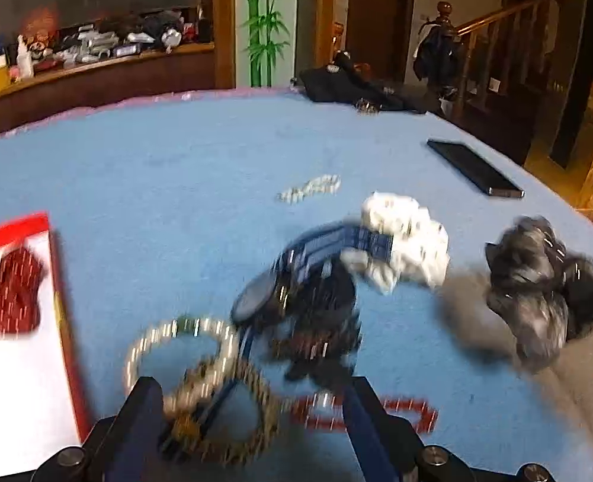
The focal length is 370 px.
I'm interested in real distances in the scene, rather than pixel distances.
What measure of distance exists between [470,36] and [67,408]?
10.889 ft

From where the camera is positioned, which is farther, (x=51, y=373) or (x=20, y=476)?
(x=51, y=373)

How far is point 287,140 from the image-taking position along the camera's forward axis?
483mm

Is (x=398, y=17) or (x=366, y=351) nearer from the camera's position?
(x=366, y=351)

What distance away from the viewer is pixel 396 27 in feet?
13.587

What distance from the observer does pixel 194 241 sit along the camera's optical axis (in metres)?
0.288

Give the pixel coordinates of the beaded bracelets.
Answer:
[198, 367]

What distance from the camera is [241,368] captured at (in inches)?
7.58

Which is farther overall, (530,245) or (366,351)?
(366,351)

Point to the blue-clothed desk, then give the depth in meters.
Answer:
[168, 172], 0.386 meters

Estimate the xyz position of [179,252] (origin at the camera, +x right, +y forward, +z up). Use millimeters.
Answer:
(-91, 275, -8)

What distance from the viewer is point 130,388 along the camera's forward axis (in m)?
0.172

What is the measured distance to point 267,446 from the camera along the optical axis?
160mm

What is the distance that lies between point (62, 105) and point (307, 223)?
70.4 centimetres

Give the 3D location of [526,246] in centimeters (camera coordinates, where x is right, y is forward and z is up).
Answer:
(13.2, 17.9, 0.1)

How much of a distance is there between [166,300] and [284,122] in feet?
1.278

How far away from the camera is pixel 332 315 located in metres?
0.208

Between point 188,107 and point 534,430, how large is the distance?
0.643 m

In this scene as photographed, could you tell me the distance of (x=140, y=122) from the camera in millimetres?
524
